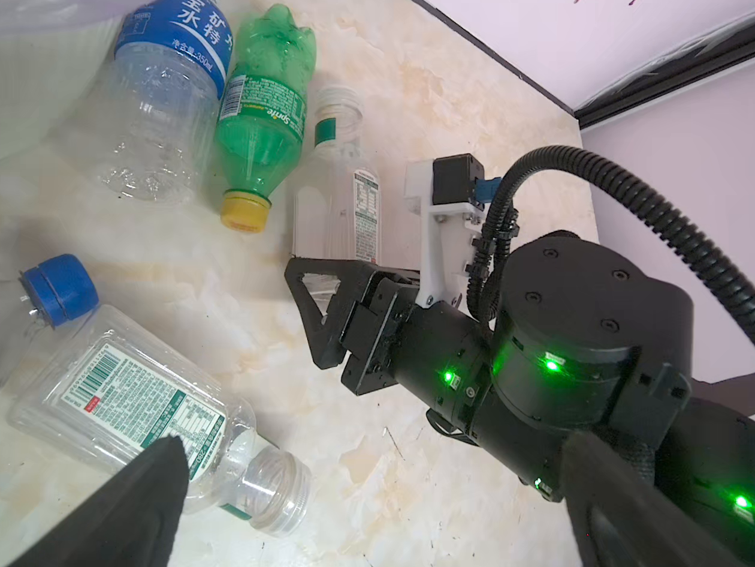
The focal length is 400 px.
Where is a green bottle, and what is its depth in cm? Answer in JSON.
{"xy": [259, 134], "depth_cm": 27.2}
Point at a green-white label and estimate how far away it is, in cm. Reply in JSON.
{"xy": [123, 393], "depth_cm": 18.5}
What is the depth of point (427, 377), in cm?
23.1
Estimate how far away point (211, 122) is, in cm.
27.7
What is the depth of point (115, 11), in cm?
9.2
